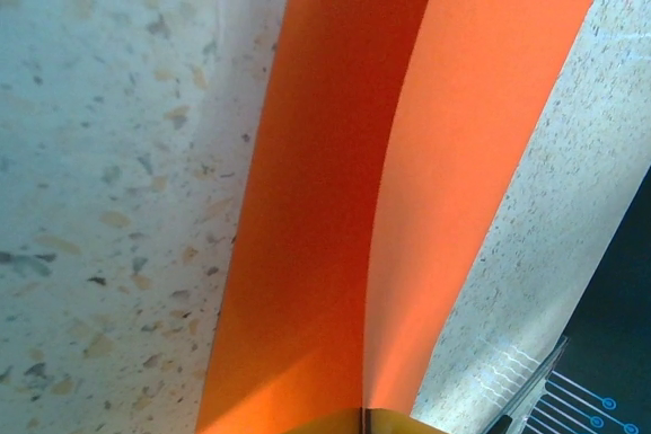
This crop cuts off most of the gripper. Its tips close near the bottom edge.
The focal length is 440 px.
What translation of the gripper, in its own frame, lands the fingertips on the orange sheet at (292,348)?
1.4 centimeters left, 2.0 centimeters up and 0.3 centimeters forward from the fingertips.

